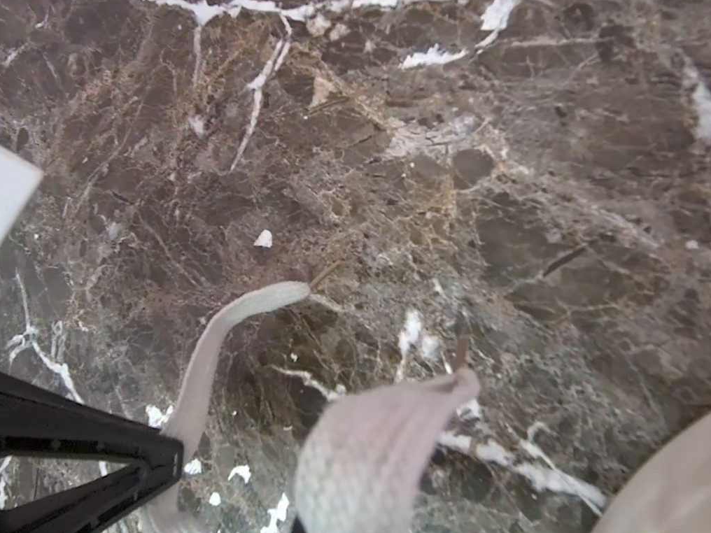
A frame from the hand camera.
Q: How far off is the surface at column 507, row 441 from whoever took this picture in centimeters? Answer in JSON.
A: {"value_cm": 17.6}
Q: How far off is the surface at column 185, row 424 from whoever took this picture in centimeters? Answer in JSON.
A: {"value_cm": 18.7}
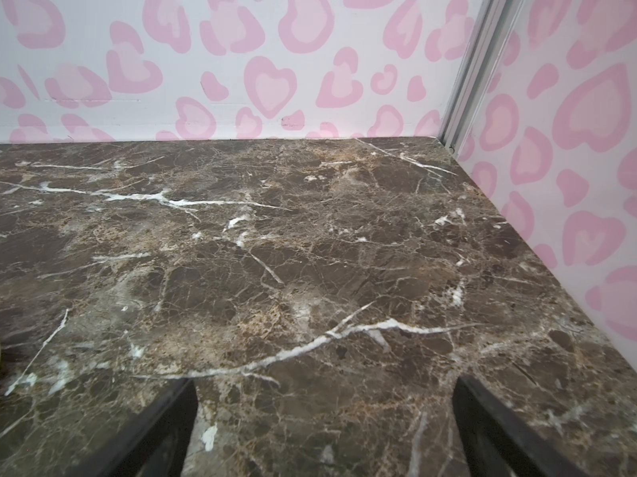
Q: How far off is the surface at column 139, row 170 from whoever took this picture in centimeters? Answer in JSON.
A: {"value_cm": 32.8}
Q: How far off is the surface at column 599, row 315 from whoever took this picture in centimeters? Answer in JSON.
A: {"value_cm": 25.8}
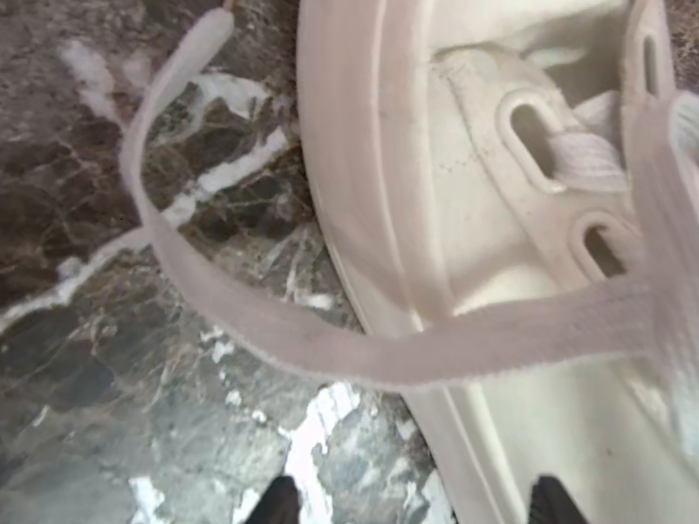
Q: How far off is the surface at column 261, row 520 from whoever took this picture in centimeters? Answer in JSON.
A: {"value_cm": 8.9}
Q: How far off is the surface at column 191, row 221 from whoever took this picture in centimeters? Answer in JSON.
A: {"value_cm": 14.6}
